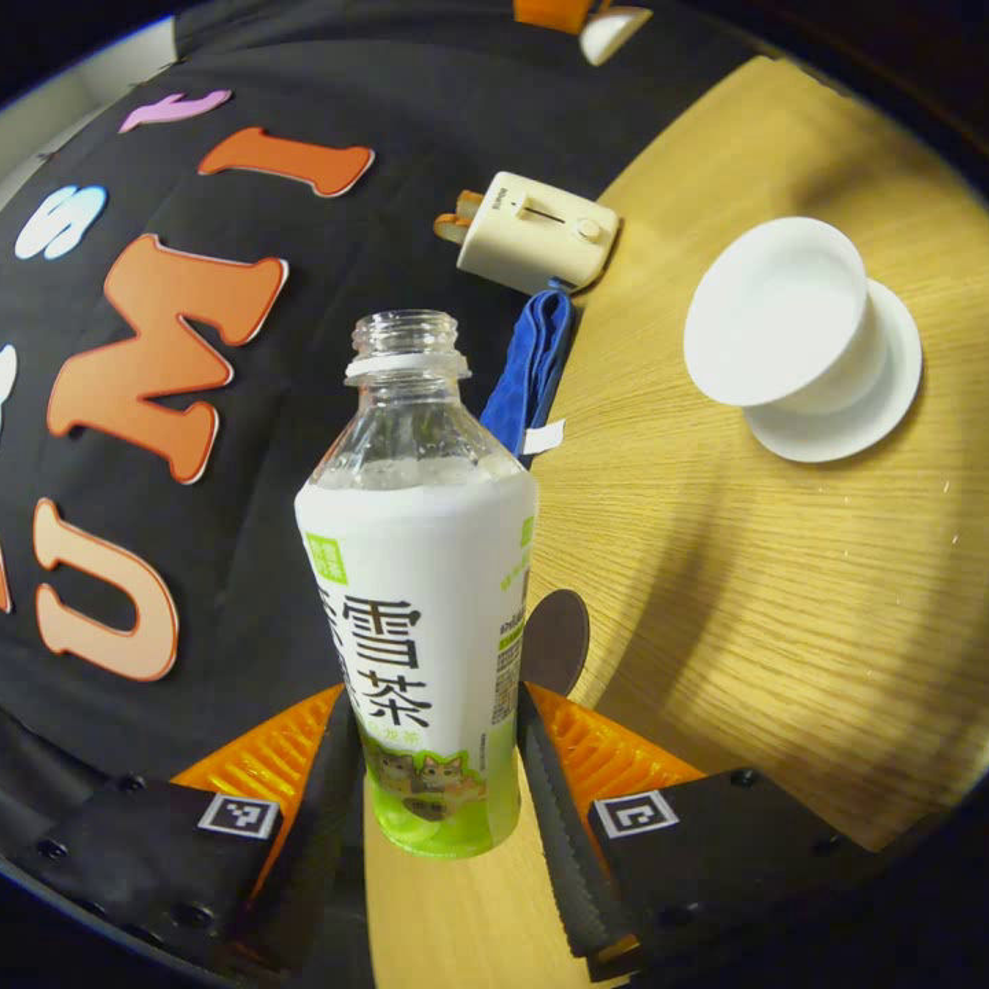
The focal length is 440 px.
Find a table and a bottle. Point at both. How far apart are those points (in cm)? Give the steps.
Table: pixel (793, 605), depth: about 10.2 cm
Bottle: pixel (422, 605), depth: about 8.5 cm
Gap in the image plane: about 11.9 cm
Depth gap = 10.2 - 8.5 = 1.7 cm
Distance = sqrt(gap in the image plane^2 + depth gap^2) = sqrt(11.9^2 + 1.7^2) = 12.0 cm
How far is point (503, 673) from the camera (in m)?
0.10
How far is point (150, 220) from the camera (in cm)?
43.5
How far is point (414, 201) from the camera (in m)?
0.47
